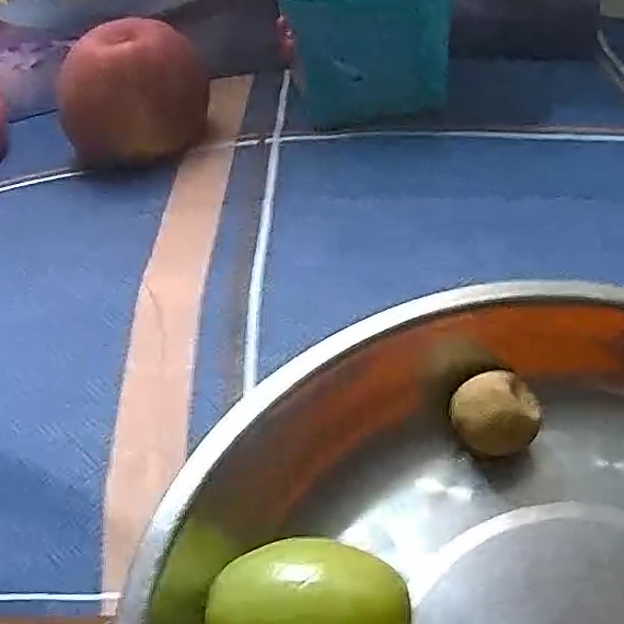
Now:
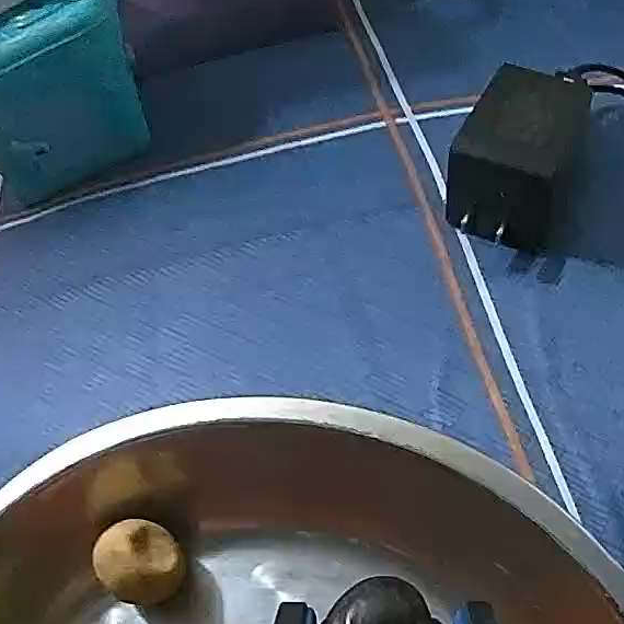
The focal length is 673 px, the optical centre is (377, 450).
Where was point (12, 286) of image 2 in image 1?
[312, 184]
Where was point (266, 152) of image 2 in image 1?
[550, 137]
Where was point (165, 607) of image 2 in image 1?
[507, 462]
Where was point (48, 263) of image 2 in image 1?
[354, 174]
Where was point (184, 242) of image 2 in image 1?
[494, 185]
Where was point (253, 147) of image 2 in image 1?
[537, 130]
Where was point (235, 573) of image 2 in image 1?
[573, 444]
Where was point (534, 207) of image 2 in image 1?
out of view
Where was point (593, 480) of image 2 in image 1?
out of view
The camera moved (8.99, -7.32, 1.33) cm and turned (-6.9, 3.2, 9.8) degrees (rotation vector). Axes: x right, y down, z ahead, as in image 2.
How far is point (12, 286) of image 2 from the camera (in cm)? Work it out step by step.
In image 1: (312, 184)
Lens distortion: too large to triangulate
Depth ≈ 24.9 cm
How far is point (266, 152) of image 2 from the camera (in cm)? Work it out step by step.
In image 1: (550, 137)
Lens distortion: too large to triangulate
Depth ≈ 27.0 cm
